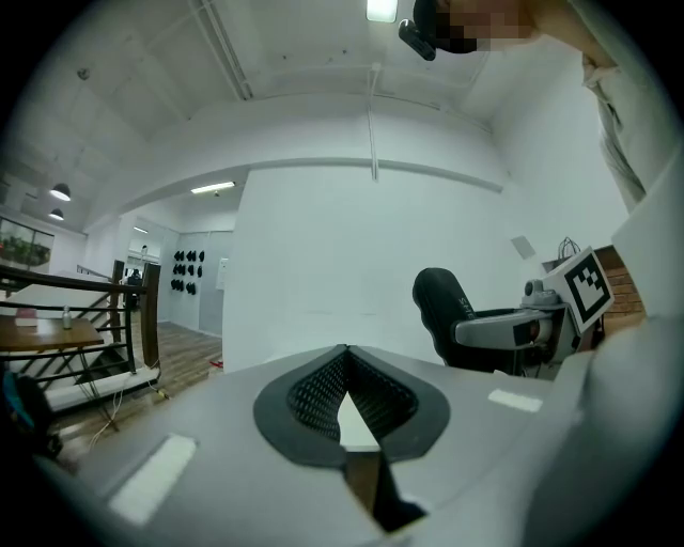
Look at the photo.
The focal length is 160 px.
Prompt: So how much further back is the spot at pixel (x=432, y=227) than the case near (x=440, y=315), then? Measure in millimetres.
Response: Roughly 844 millimetres

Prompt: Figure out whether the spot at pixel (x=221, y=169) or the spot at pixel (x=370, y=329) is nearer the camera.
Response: The spot at pixel (x=370, y=329)

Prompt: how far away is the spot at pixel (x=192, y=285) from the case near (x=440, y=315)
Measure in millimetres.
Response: Roughly 4443 millimetres

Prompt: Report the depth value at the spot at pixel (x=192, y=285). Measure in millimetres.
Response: Roughly 2862 millimetres

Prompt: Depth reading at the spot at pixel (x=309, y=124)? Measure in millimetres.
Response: Roughly 1098 millimetres

